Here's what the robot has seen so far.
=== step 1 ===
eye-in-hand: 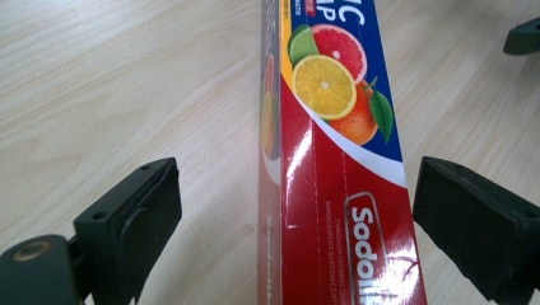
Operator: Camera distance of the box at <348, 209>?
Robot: 4.0 inches.
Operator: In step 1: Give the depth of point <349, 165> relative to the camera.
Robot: 4.2 inches.
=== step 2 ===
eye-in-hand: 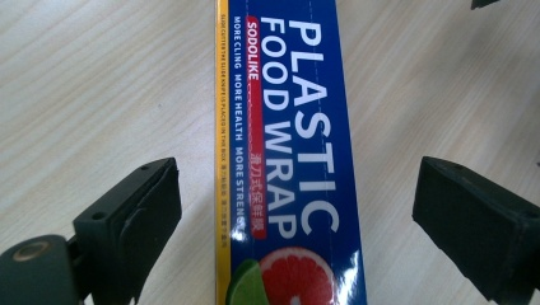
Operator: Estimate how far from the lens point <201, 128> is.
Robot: 5.9 inches.
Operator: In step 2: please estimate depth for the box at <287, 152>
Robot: 4.0 inches.
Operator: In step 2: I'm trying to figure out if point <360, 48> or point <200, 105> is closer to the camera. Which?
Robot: Point <200, 105>.
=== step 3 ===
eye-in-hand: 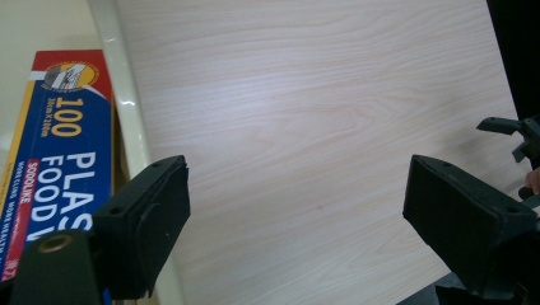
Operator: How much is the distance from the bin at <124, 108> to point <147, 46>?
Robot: 6.5 inches.
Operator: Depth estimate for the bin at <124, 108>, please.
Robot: 5.5 inches.
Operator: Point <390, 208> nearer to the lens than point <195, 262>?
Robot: No.
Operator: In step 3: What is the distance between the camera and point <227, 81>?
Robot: 11.7 inches.
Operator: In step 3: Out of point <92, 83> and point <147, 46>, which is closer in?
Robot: Point <92, 83>.
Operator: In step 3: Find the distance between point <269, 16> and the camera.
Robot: 12.5 inches.
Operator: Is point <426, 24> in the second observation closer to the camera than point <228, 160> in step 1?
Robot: No.
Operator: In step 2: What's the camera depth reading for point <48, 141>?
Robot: 5.3 inches.
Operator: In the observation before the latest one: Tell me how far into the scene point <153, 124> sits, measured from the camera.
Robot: 5.7 inches.
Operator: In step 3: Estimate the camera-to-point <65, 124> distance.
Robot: 6.5 inches.
